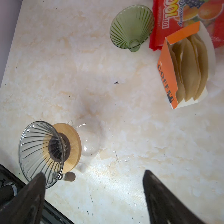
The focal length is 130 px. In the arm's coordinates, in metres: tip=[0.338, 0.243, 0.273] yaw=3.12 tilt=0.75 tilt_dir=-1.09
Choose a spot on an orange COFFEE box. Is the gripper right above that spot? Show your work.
Orange COFFEE box: at (167, 77)
Spot straight below the gripper: (132, 143)
Offset right in the picture ~ 0.085 m
Offset up in the picture ~ 0.135 m
Picture right, in the arm's axes = (cos(yaw), sin(yaw)) = (cos(3.12), sin(3.12)) = (-1.000, 0.022)
Picture up, in the arm's axes = (-sin(yaw), cos(yaw)) = (-0.022, -1.000)
Move = offset right * picture right + offset up * picture up = 0.085 * (-1.000, 0.022) + 0.135 * (-0.022, -1.000) = (-0.088, -0.133) m
Target = tip + move = (0.338, 0.243) + (-0.088, -0.133) = (0.250, 0.110) m
Length of the move = sqrt((-0.088)**2 + (-0.133)**2) = 0.159 m
Lined up (within 0.02 m)? 0.159 >= 0.02, so no
